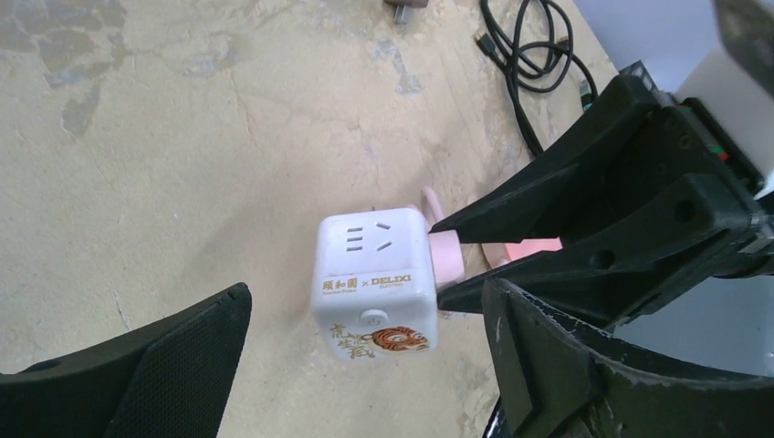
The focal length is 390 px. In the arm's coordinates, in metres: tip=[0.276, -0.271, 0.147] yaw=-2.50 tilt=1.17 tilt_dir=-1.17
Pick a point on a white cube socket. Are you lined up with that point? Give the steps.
White cube socket: at (374, 310)
Going straight down, the gripper lands at: (344, 291)
Gap right in the image ≈ 0.014 m
Gap up in the image ≈ -0.008 m
Image right, in the arm's axes = (cos(yaw), sin(yaw)) = (cos(-2.50), sin(-2.50)) = (-0.801, -0.598)
Image up, in the arm's axes = (-sin(yaw), cos(yaw)) = (0.598, -0.801)
Move = gap right × image right + gap up × image up = 0.014 × (-0.801, -0.598) + (-0.008) × (0.598, -0.801) = (-0.016, -0.002) m
Goal = tip + move = (0.276, -0.271) + (-0.016, -0.002) = (0.260, -0.273) m
Distance to move = √((-0.016)² + (-0.002)²) = 0.016 m
Lined up (within 0.02 m)? 0.016 < 0.02, so yes
